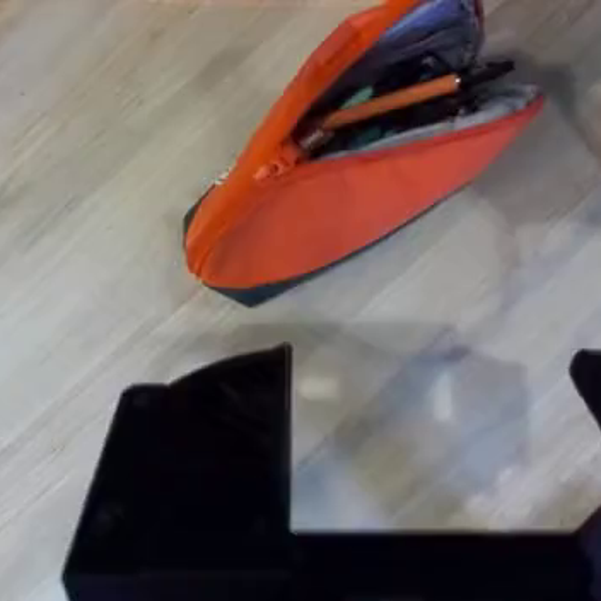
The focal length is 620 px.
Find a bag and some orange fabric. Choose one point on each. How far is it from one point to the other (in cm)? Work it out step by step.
Bag: at (321, 190), depth ≈ 34.2 cm
Orange fabric: at (284, 221), depth ≈ 35.1 cm
Difference across the image ≈ 2.6 cm
Depth difference = 35.1 - 34.2 = 0.9 cm
Straight-line distance = √(difference across the image² + depth difference²) = √(2.6² + 0.9²) = 2.8 cm
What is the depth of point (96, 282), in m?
0.42
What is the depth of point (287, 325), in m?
0.41
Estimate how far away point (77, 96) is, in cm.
43.0
